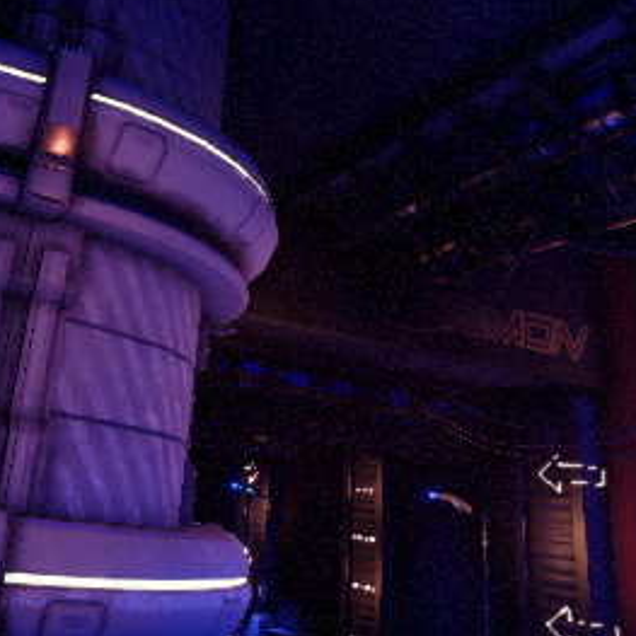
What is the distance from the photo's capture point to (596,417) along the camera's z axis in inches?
956

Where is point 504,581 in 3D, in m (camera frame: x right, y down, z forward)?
(5.26, 7.62, 26.37)

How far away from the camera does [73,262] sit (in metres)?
8.14

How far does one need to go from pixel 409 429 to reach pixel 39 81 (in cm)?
2072

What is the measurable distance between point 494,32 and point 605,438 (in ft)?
48.0

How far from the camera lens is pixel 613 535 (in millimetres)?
23661

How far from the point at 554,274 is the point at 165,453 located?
17.6m

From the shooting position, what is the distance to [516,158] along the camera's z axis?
14.8 metres

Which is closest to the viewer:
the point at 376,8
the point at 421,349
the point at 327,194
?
the point at 376,8

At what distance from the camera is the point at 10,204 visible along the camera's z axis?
7.67m

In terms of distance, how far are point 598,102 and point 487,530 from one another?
17178 millimetres

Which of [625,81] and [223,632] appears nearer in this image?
[223,632]

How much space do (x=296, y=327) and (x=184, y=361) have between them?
936 centimetres

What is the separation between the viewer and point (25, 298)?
794 centimetres

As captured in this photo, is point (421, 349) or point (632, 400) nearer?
point (421, 349)

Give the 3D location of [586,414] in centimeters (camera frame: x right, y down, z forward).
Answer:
(721, 241, 2408)

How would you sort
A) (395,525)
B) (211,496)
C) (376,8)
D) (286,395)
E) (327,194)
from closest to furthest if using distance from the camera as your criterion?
(376,8)
(327,194)
(286,395)
(395,525)
(211,496)

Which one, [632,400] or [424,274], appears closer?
[424,274]

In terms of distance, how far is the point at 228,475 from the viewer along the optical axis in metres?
43.5

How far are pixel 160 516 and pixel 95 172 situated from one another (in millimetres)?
4119

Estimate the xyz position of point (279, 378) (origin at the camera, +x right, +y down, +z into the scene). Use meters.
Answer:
(-1.29, 1.59, 23.07)

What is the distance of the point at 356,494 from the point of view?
1270 inches

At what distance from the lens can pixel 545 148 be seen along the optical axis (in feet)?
46.9
